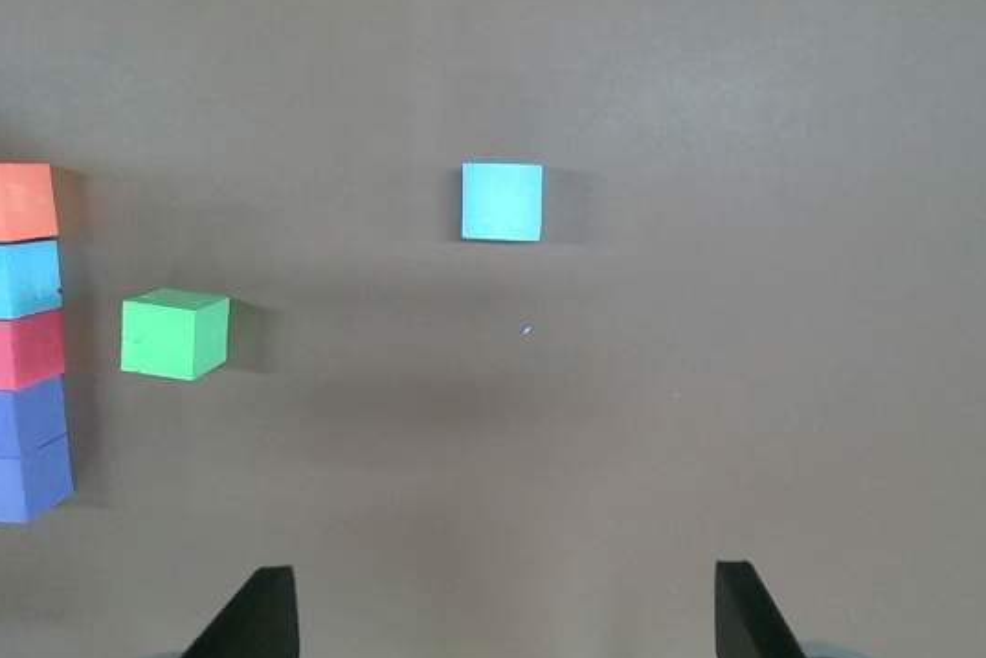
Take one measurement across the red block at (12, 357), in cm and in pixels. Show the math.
Actual size ≈ 5.8 cm
Edges: (8, 320), (16, 388)
Size in the image = √((16 − 8)² + (388 − 320)²) = 68 px
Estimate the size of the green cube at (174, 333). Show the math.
Actual size ≈ 7.4 cm
Edges: (172, 377), (177, 291)
Size in the image = √((177 − 172)² + (377 − 291)²) = 86 px
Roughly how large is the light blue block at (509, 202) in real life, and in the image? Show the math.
Actual size ≈ 6.0 cm
Edges: (464, 201), (541, 203)
Size in the image = √((541 − 464)² + (203 − 201)²) = 77 px
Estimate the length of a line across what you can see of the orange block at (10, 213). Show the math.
Actual size ≈ 6.2 cm
Edges: (10, 164), (10, 241)
Size in the image = 241 − 164 = 77 px
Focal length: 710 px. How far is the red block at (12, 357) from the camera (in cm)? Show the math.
Depth = focal length × actual size ÷ size in the image = 710 × 5.8 ÷ 68 = 60.6 cm
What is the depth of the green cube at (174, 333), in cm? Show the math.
Depth = focal length × actual size ÷ size in the image = 710 × 7.4 ÷ 86 = 61.1 cm
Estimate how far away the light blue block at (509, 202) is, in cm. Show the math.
Depth = focal length × actual size ÷ size in the image = 710 × 6.0 ÷ 77 = 55.3 cm
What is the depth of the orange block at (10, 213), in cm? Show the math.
Depth = focal length × actual size ÷ size in the image = 710 × 6.2 ÷ 77 = 57.2 cm
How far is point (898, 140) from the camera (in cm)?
59.4
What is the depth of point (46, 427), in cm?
63.1
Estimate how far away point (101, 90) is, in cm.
59.5
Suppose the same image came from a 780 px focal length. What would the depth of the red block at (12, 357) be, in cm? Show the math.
Depth = focal length × actual size ÷ size in the image = 780 × 5.8 ÷ 68 = 66.5 cm
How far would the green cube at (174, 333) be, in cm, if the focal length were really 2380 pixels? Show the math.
Depth = focal length × actual size ÷ size in the image = 2380 × 7.4 ÷ 86 = 204.8 cm
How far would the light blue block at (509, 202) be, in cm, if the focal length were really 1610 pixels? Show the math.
Depth = focal length × actual size ÷ size in the image = 1610 × 6.0 ÷ 77 = 125.5 cm
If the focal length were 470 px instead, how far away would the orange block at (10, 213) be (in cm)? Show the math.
Depth = focal length × actual size ÷ size in the image = 470 × 6.2 ÷ 77 = 37.8 cm
